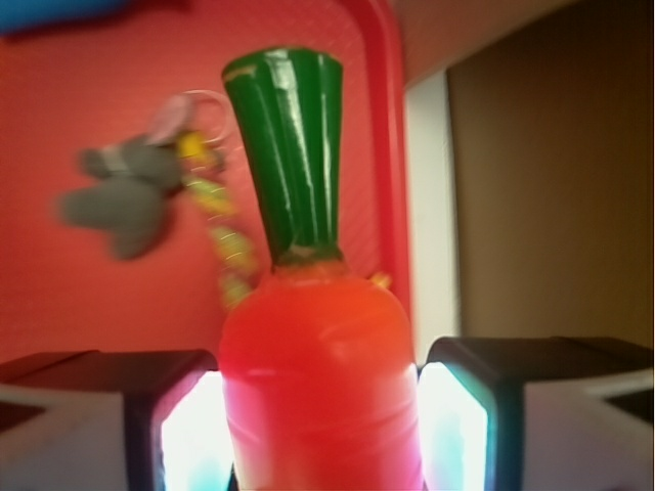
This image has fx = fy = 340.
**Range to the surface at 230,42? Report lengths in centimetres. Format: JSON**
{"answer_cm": 20.8}

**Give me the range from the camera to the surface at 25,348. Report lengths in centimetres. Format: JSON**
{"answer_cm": 19.8}

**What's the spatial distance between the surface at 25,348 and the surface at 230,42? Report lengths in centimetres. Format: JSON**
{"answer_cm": 23.4}

